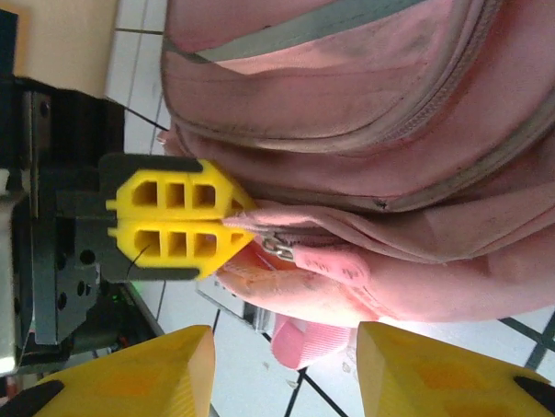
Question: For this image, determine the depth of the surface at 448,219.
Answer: 12.0 centimetres

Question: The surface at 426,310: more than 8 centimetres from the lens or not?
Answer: yes

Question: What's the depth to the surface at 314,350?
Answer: 20.4 centimetres

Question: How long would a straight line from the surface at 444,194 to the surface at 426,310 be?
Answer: 4.2 centimetres

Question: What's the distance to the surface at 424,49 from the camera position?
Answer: 11.1 centimetres

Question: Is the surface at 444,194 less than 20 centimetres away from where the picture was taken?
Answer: yes

